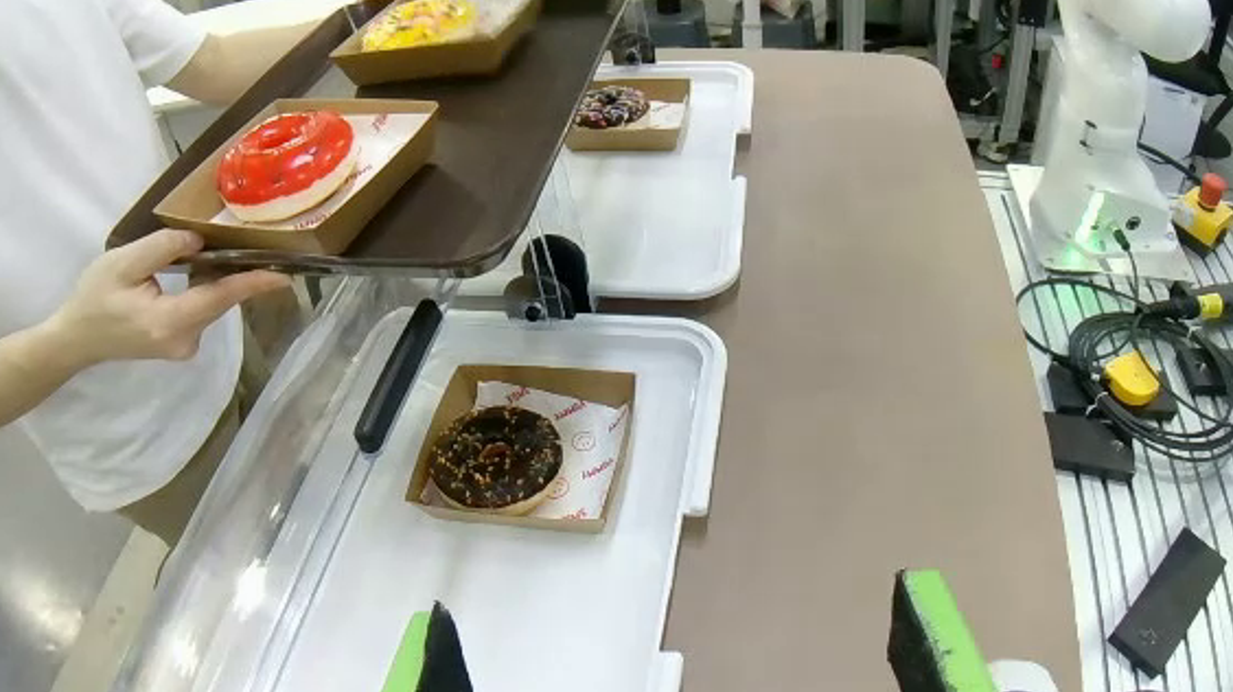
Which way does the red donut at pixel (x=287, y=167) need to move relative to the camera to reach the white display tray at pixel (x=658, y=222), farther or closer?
Farther.
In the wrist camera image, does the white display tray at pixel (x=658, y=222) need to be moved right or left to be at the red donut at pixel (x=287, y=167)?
Left.
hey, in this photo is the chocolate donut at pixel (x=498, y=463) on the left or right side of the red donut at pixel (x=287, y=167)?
Right.
